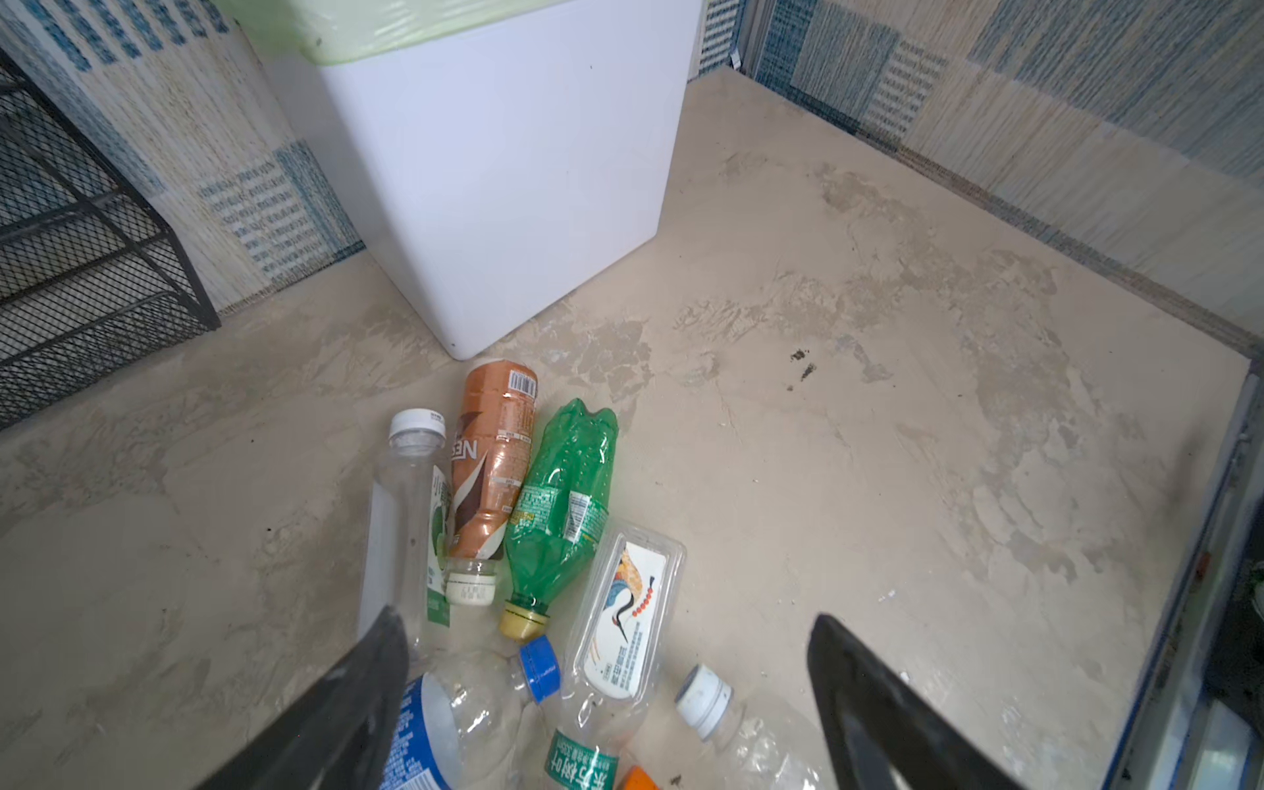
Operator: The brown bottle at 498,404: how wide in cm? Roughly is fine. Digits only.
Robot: 5
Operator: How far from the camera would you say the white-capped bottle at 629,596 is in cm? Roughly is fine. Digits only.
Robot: 27
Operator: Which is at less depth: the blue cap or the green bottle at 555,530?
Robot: blue cap
